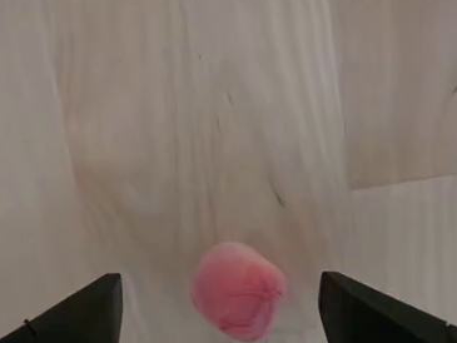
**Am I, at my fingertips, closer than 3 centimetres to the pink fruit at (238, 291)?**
Yes.

